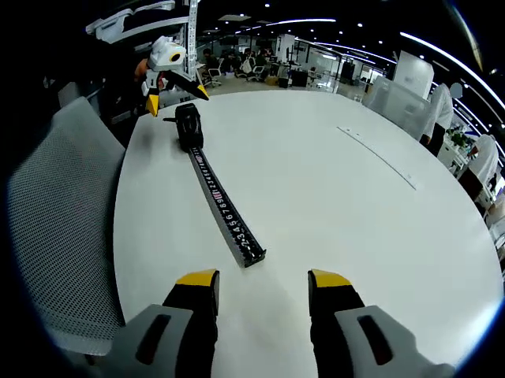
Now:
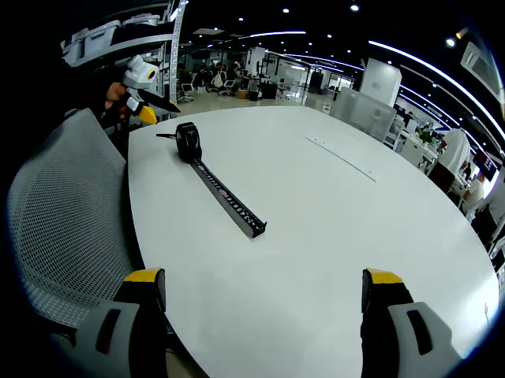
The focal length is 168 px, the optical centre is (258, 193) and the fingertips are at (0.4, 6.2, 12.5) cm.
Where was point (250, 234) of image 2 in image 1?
[242, 262]
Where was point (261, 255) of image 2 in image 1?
[254, 291]
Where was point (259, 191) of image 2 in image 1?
[268, 195]
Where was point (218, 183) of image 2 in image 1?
[214, 181]
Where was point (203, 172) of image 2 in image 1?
[200, 165]
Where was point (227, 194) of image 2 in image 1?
[222, 198]
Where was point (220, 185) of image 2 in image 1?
[216, 184]
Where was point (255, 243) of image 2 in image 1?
[247, 275]
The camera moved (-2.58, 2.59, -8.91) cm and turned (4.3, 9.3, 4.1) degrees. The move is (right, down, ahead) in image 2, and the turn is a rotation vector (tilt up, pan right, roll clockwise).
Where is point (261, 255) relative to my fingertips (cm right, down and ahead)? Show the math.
Same point in image 1: (254, 291)
Lens distortion: too large to triangulate
Depth ~ 22.8 cm
Right of the camera ~ 0.4 cm
Down from the camera ~ 8.8 cm
From the fingertips = (right, down, depth) - fingertips = (0.4, 8.8, 22.8) - (0.4, 6.2, 12.5) = (0.0, 2.6, 10.3) cm
If I closed now, would that point be between the fingertips? no
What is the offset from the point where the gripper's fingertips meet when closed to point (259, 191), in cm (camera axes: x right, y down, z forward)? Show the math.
Same point in image 1: (268, 195)
Lens distortion: small
Corrected for the turn = (268, 195) rotated by (-4.3, -9.3, -4.1) degrees = (241, 208)
Parallax in x = 241 - 259 = -18 px
Pixels from centre = 241 - 258 = -17 px
Depth = (focal length * move right - pixels from centre * move ahead) / parallax = (168 * (-2.58) - (-17) * (-8.91)) / (-18) = (-433.44 - 151.47) / (-18) = -584.91 / (-18) = 32.5 cm
Right of the camera = (x - centre x) * depth / focal length = (259 - 258) * 32.5 / 168 = 0.2 cm
Down from the camera = (y - centre y) * depth / focal length = (191 - 193) * 32.5 / 168 = -0.4 cm
From the fingertips = (right, down, depth) - fingertips = (0.2, -0.4, 32.5) - (0.4, 6.2, 12.5) = (-0.2, -6.6, 20.0) cm
If I closed now, would that point be between the fingertips? no
